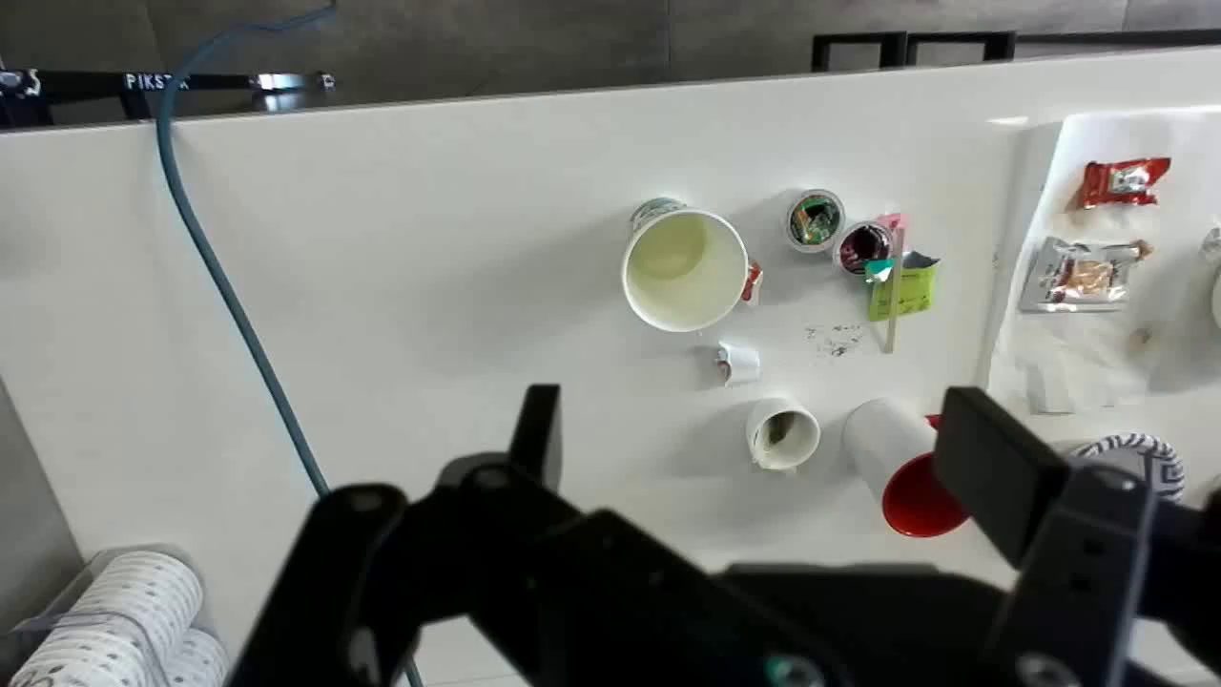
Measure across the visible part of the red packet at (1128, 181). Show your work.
Actual size: about 6.1 cm
Endpoints: (1082, 185), (1156, 180)
Size in the image = sqrt((1156 - 1082)^2 + (185 - 180)^2) = 74 px
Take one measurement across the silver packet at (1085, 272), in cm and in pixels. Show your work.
Actual size: about 6.2 cm
Endpoints: (1084, 311), (1087, 243)
Size in the image = sqrt((1087 - 1084)^2 + (311 - 243)^2) = 68 px
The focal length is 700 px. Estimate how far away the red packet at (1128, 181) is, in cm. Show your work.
Distance = focal length * actual size / size in the image = 700 * 6.1 / 74 = 57.7 cm
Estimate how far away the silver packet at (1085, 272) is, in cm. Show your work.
Distance = focal length * actual size / size in the image = 700 * 6.2 / 68 = 63.8 cm
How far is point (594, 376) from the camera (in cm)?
63.1
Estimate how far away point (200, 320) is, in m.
0.576
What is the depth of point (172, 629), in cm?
61.5
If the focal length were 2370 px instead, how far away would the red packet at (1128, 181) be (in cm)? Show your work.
Distance = focal length * actual size / size in the image = 2370 * 6.1 / 74 = 195.4 cm
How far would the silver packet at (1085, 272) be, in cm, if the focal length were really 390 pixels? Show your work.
Distance = focal length * actual size / size in the image = 390 * 6.2 / 68 = 35.6 cm
